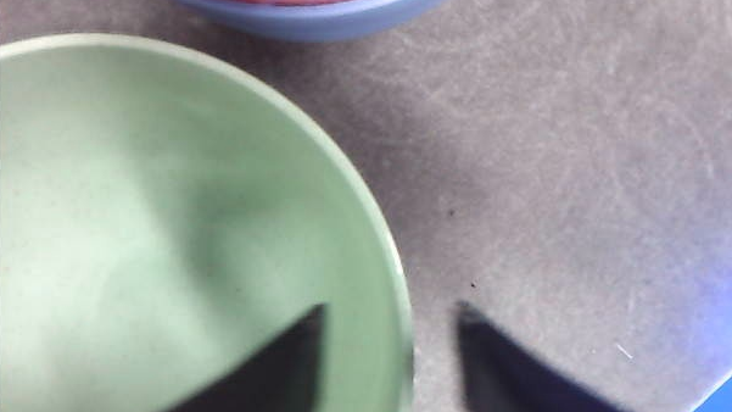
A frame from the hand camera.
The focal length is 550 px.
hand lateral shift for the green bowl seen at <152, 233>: Left: 8.6 cm
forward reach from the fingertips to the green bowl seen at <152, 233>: 6.9 cm
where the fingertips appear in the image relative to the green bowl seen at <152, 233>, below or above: Below
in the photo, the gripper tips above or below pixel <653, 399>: Above
